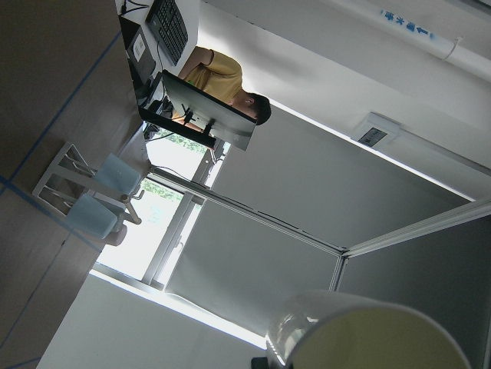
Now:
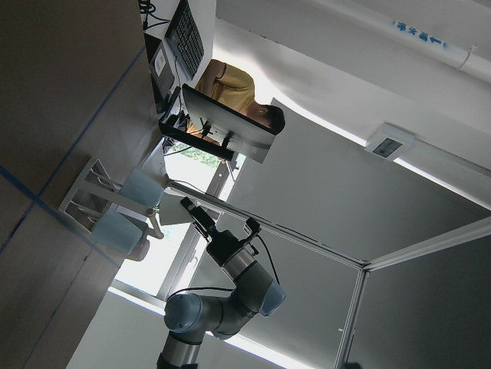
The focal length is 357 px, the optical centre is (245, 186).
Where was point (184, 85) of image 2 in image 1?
[164, 72]
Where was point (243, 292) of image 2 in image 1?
moved
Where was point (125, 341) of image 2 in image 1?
[109, 324]
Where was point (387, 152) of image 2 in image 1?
[372, 141]
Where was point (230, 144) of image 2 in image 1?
[212, 131]
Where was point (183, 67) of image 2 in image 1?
[166, 52]
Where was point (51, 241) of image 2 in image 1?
[25, 224]
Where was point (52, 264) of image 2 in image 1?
[28, 247]
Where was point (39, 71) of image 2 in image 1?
[6, 57]
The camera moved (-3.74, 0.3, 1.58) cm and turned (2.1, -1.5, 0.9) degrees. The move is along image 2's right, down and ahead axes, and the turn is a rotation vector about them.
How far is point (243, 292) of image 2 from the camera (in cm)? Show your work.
Match in image 1: it moved, so can't triangulate
Estimated depth ≈ 76.1 cm
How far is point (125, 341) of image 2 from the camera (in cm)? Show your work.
Match in image 1: (109, 324)
Lens distortion: small
Without the rotation = (109, 324) rotated by (-2.1, 1.5, -0.9) degrees = (120, 340)
Parallax in x = 120 − 125 = -5 px, too small to triangulate
Estimated depth ≈ 231.6 cm
